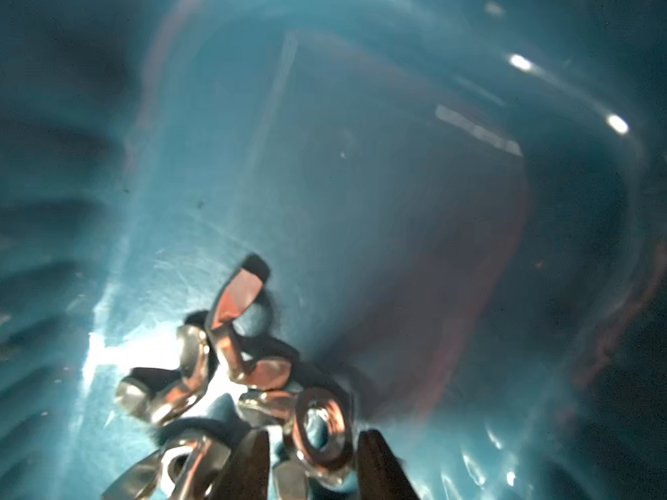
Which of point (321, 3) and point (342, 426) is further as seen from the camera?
point (342, 426)

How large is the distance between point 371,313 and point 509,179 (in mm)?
48

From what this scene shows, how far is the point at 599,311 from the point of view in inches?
3.93

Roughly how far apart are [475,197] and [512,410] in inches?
2.45

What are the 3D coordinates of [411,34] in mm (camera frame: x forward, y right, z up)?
(82, 18, 47)

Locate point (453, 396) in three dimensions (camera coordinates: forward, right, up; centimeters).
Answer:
(10.4, 3.6, -4.2)

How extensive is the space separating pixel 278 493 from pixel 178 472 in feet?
0.102

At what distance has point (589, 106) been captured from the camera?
8.8cm

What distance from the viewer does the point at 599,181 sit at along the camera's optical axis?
0.303ft

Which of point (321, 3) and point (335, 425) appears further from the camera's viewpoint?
point (335, 425)

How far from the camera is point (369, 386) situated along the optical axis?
0.101m

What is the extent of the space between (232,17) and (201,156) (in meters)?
0.030

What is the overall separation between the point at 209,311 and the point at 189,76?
56 millimetres

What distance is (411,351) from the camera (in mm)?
100

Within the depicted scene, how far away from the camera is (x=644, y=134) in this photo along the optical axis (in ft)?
0.289

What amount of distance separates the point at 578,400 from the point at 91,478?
150 millimetres

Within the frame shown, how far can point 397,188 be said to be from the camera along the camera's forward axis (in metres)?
0.090

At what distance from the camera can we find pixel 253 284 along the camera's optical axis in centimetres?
9.1

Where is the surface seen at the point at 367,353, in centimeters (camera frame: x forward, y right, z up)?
(9.9, 0.9, -2.8)

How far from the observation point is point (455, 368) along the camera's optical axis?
0.334 ft
